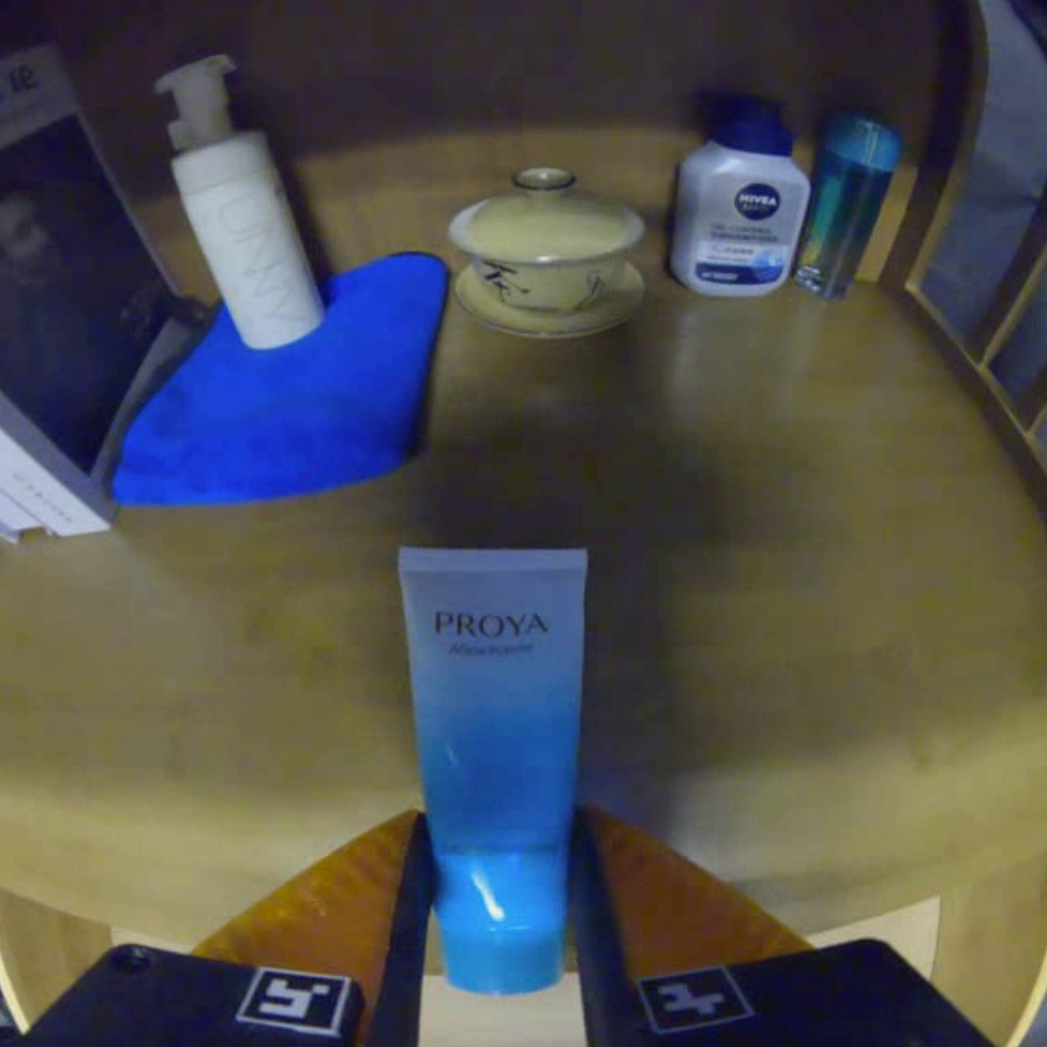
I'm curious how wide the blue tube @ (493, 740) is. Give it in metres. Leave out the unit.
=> 0.033
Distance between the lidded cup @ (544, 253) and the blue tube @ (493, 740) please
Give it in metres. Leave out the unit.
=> 0.198
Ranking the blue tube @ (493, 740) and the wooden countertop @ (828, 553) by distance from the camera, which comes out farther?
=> wooden countertop
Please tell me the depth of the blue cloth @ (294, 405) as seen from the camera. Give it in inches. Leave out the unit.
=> 8.8
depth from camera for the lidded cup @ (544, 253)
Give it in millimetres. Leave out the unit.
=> 198
